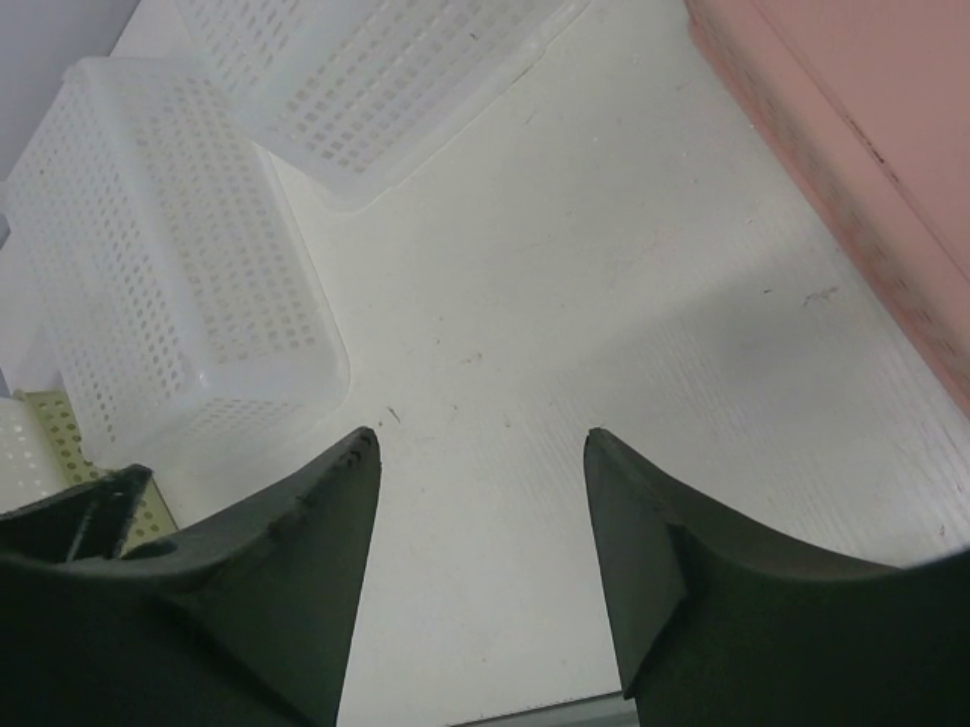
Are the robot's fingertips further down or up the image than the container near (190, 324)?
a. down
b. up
a
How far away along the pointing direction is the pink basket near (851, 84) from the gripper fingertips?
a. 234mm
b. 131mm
b
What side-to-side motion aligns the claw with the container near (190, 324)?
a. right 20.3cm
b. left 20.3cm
b
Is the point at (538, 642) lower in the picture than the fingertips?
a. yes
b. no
a
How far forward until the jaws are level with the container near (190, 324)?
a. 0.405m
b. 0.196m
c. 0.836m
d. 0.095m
b
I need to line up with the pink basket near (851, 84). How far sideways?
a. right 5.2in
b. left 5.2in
a
